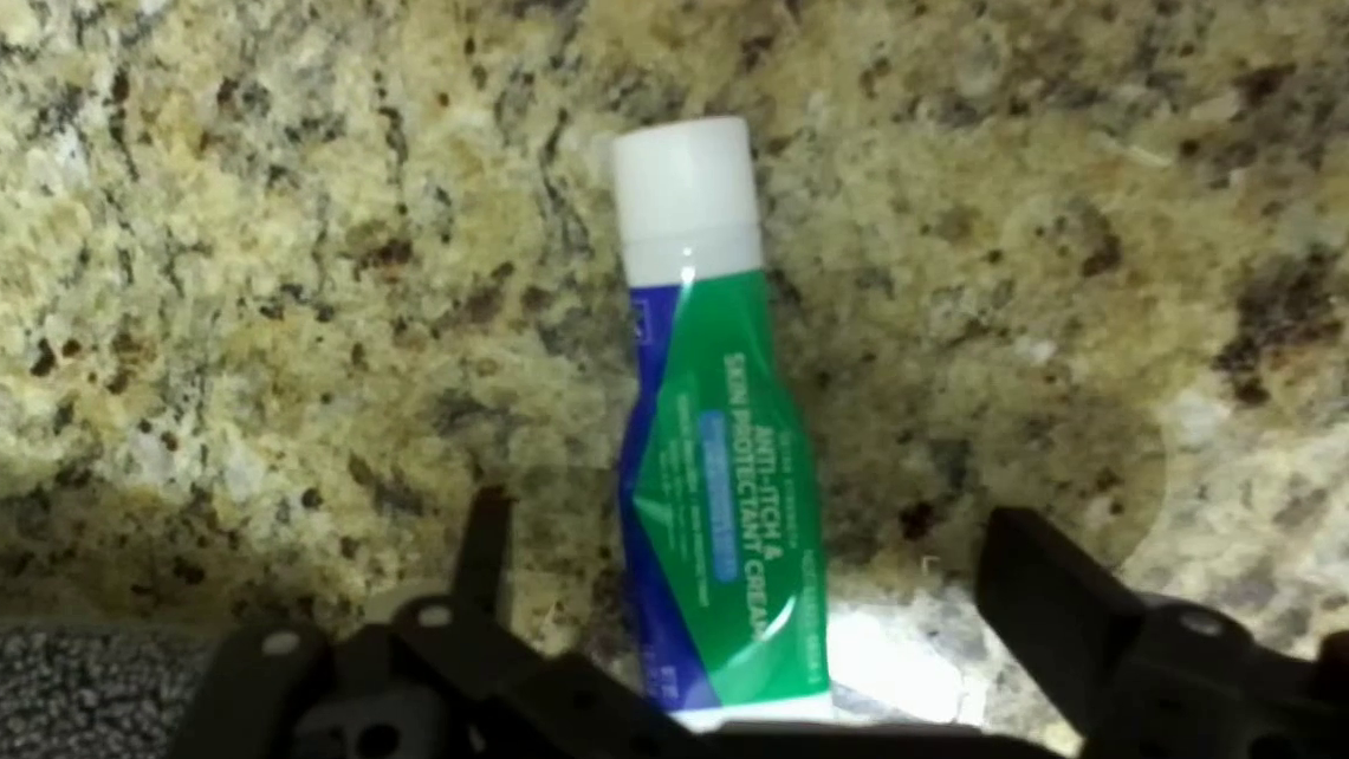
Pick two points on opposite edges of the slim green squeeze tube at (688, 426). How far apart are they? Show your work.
Actual span ≈ 2.9 cm
Opposite edges: (627, 432), (797, 416)
Span in the image = √((797 - 627)² + (432 - 416)²) = 171 px
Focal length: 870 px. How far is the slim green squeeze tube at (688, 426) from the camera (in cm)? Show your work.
Depth = focal length · actual span / span in the image = 870 · 2.9 / 171 = 14.8 cm
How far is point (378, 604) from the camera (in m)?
0.17
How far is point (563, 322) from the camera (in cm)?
16.5
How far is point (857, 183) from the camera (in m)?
0.15
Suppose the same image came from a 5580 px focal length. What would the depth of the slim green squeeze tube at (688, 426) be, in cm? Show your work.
Depth = focal length · actual span / span in the image = 5580 · 2.9 / 171 = 94.6 cm
